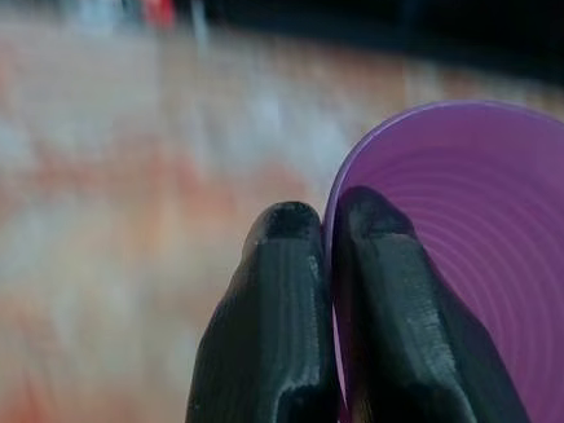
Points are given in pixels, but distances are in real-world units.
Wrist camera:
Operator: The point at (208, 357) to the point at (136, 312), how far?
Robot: ~10 inches
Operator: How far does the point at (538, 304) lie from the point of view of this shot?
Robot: ~5 inches
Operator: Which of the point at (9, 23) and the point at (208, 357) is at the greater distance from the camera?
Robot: the point at (9, 23)
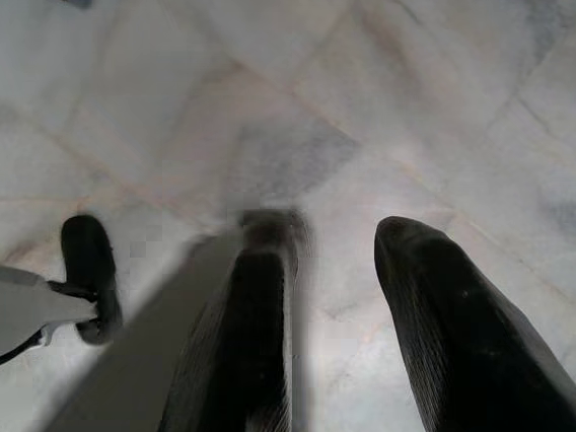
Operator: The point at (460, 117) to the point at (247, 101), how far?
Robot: ~12 inches
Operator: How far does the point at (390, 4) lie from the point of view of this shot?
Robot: ~23 inches
